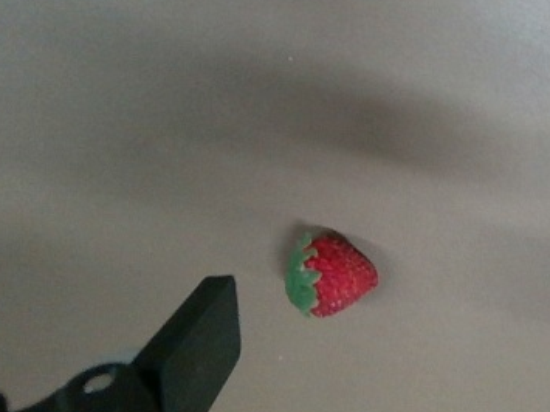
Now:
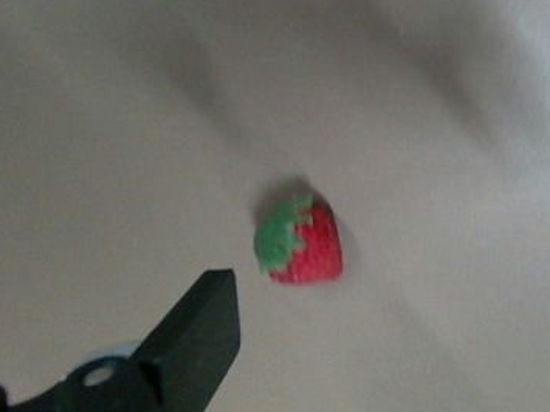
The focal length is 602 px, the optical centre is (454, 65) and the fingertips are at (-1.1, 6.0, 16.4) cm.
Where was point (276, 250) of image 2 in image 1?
[305, 290]
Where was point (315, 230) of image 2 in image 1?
[332, 260]
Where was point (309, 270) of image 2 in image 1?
[335, 299]
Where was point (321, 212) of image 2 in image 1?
[335, 243]
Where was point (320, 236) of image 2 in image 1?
[339, 264]
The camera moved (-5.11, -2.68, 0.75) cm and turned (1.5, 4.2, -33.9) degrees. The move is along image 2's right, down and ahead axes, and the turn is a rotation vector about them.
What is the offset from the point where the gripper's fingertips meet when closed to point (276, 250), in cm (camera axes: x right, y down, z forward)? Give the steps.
Match in image 1: (305, 290)
Lens distortion: small
Without the rotation = (305, 290) rotated by (-1.5, -4.2, 33.9) degrees = (149, 175)
Parallax in x = 149 − 276 = -127 px
Pixels from centre = 149 − 454 = -305 px
Depth = (focal length × move right − pixels from centre × move ahead) / parallax = (602 × (-5.11) − (-305) × 0.75) / (-127) = (-3076.22 − (-228.75)) / (-127) = -2847.47 / (-127) = 22.4 cm
Right of the camera = (x − centre x) × depth / focal length = (276 − 454) × 22.4 / 602 = -6.6 cm
Down from the camera = (y − centre y) × depth / focal length = (250 − 65) × 22.4 / 602 = 6.9 cm
From the fingertips = (right, down, depth) − fingertips = (-6.6, 6.9, 22.4) − (-1.1, 6.0, 16.4) = (-5.5, 0.9, 6.0) cm
Between the fingers? no
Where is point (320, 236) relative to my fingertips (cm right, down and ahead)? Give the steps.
Match in image 1: (339, 264)
Lens distortion: small
Without the rotation = (339, 264) rotated by (-1.5, -4.2, 33.9) degrees = (194, 171)
Parallax in x = 194 − 320 = -126 px
Pixels from centre = 194 − 454 = -260 px
Depth = (focal length × move right − pixels from centre × move ahead) / parallax = (602 × (-5.11) − (-260) × 0.75) / (-126) = (-3076.22 − (-195)) / (-126) = -2881.22 / (-126) = 22.9 cm
Right of the camera = (x − centre x) × depth / focal length = (320 − 454) × 22.9 / 602 = -5.1 cm
Down from the camera = (y − centre y) × depth / focal length = (236 − 65) × 22.9 / 602 = 6.5 cm
From the fingertips = (right, down, depth) − fingertips = (-5.1, 6.5, 22.9) − (-1.1, 6.0, 16.4) = (-4.0, 0.5, 6.5) cm
Between the fingers? no
